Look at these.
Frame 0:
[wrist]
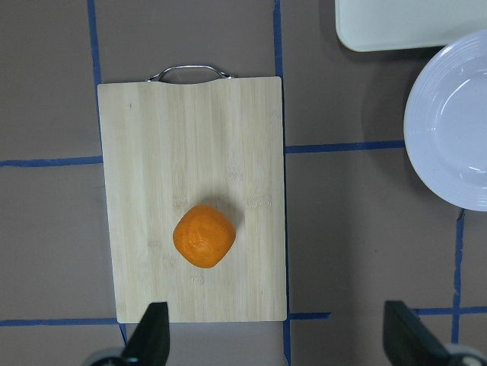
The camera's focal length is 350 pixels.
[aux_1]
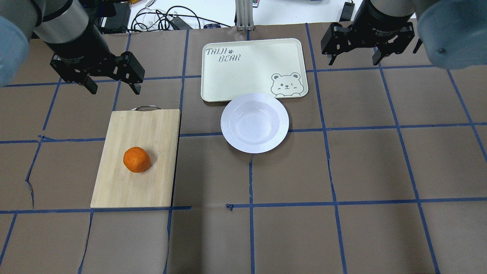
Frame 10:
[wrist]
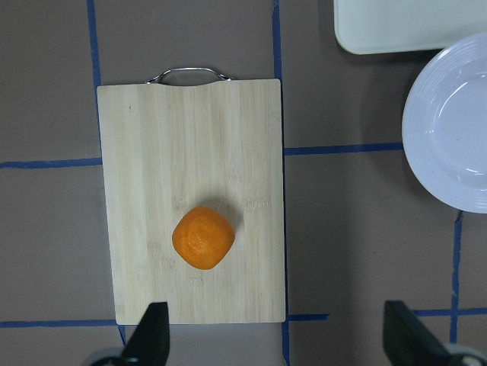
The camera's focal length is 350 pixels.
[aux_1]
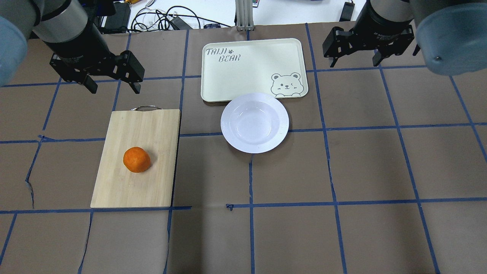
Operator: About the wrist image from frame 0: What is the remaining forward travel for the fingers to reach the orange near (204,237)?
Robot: ~10 inches.
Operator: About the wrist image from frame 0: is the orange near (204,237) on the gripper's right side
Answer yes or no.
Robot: No.
